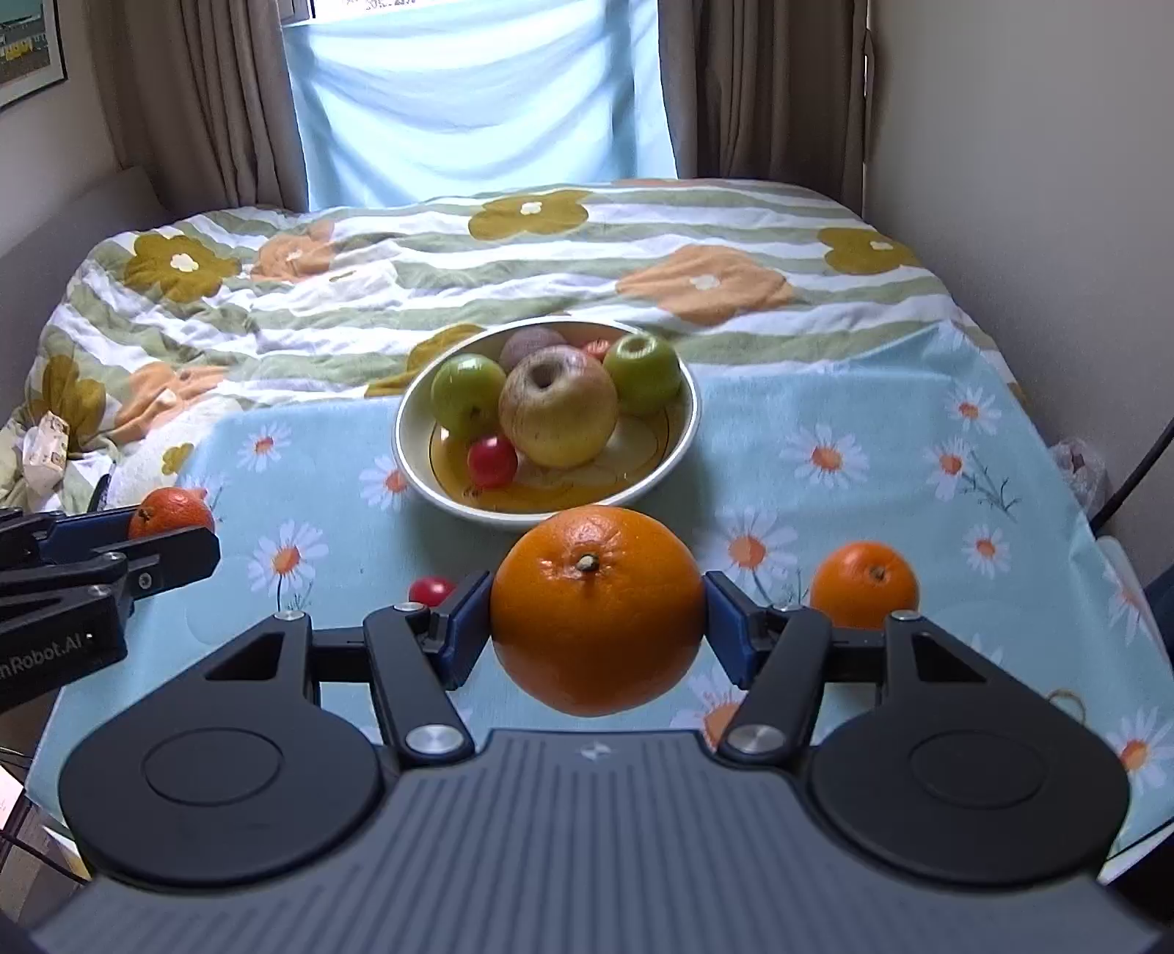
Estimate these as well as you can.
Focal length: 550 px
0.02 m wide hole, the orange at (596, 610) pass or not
Nope.
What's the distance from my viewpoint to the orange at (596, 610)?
0.111 m.
